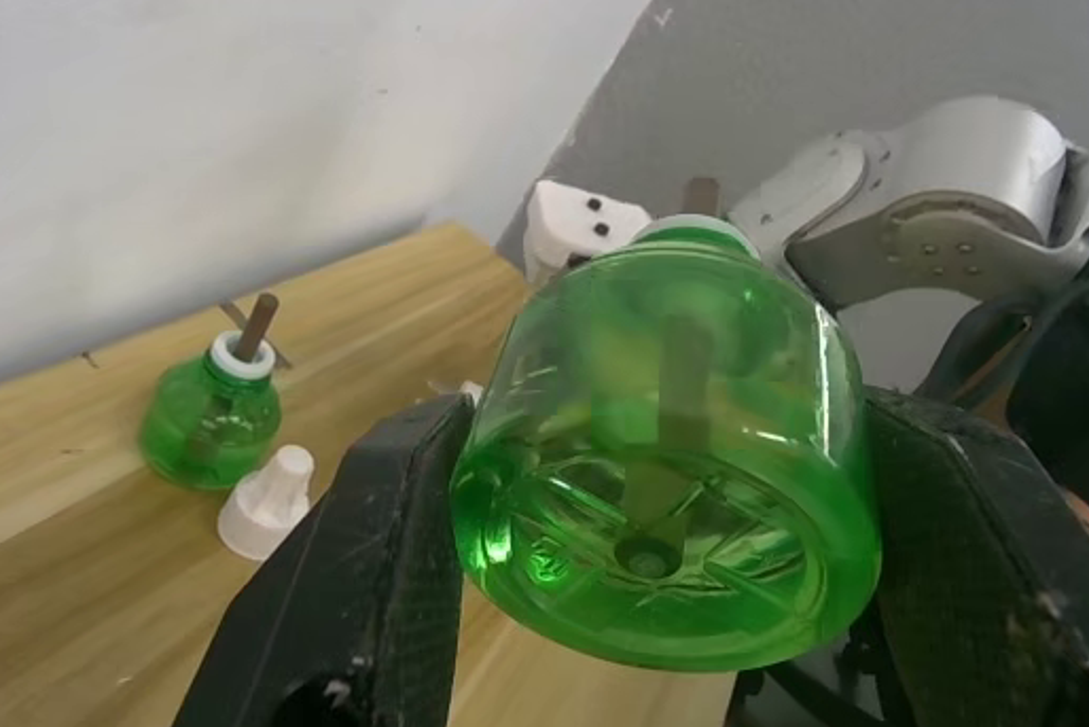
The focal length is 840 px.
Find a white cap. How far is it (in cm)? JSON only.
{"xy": [263, 507], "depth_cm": 29.0}
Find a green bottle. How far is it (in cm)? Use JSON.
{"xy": [664, 497], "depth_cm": 8.1}
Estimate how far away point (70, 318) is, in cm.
32.2
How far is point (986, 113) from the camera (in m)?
0.28
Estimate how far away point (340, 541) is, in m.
0.07
